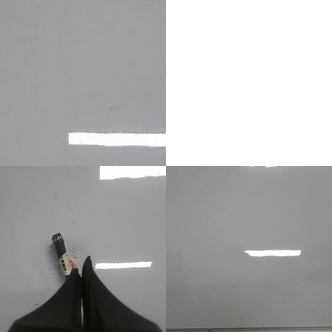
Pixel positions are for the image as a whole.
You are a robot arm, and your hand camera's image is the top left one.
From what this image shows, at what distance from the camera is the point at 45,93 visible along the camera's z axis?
338 millimetres

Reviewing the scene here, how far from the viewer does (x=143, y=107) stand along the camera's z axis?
330mm

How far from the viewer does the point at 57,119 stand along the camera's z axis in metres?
0.33

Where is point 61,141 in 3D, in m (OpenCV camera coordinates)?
(-0.019, 0.050, 0.329)

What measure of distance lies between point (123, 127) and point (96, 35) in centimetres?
8.4

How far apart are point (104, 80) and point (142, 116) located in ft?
0.15

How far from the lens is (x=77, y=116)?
0.33 metres

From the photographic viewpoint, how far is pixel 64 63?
34.3 centimetres

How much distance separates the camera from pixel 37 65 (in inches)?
13.54

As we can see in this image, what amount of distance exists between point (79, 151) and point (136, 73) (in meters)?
0.08

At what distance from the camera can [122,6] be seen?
349mm

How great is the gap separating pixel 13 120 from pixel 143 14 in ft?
0.48

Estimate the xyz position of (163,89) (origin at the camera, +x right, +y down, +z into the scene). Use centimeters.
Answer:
(6.9, 0.6, 33.2)

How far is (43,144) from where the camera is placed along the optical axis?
33.0cm
